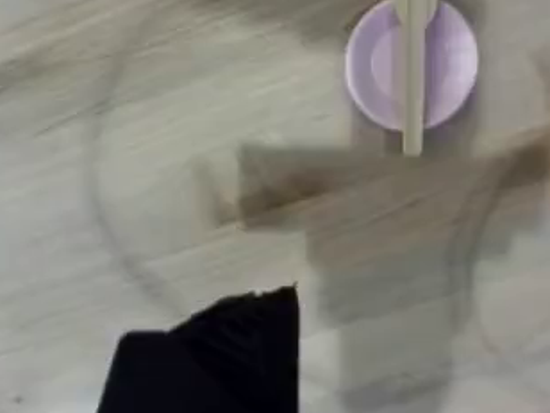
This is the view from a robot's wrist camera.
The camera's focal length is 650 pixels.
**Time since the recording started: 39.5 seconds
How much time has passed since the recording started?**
39.5 seconds have passed since the recording started.

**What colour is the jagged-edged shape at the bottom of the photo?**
Black

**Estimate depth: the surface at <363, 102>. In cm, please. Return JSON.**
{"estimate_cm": 40}

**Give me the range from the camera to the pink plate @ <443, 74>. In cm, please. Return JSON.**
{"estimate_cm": 40}

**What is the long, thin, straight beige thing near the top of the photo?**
It looks like a utensil handle, perhaps of a spoon or spatula.

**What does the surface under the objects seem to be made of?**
It seems to be made of wood, or something with a wood-grain look.

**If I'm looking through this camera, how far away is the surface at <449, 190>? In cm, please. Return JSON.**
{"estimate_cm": 42}

